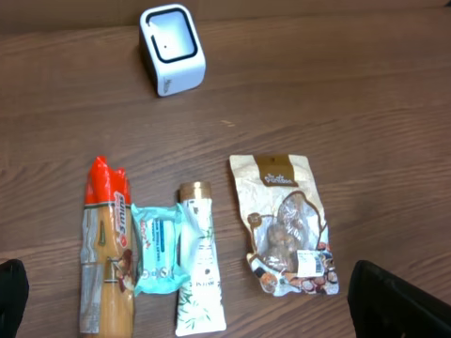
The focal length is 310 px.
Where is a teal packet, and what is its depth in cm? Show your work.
Location: (160, 221)
Opposite edges: (159, 207), (162, 293)
Span in the image = √((162 − 159)² + (293 − 207)²) = 86 px
Actual span ≈ 12.3 cm
Distance = focal length × actual span ÷ span in the image = 310 × 12.3 ÷ 86 = 44.3 cm
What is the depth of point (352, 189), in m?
0.55
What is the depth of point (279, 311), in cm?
45.9
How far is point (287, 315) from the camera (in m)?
0.46
